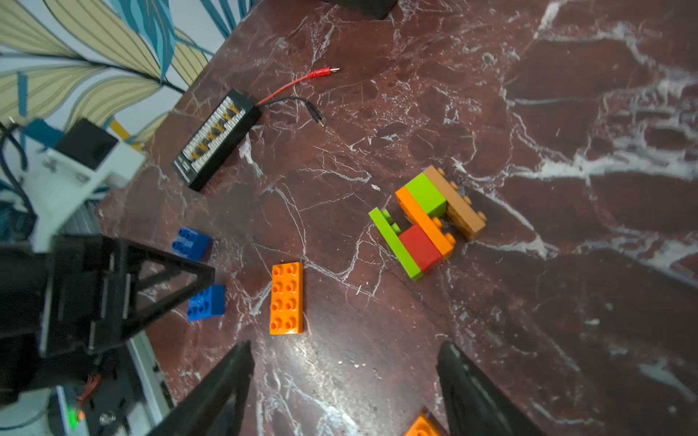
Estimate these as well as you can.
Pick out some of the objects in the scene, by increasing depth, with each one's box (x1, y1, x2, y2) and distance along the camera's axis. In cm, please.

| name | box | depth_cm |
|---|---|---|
| brown toy brick | [423, 166, 486, 241] | 18.8 |
| orange toy brick | [396, 187, 455, 258] | 19.0 |
| red toy brick | [399, 225, 442, 272] | 19.7 |
| green toy brick | [405, 173, 447, 218] | 20.6 |
| green toy brick | [369, 208, 422, 280] | 21.3 |
| orange toy brick | [270, 262, 303, 335] | 24.1 |

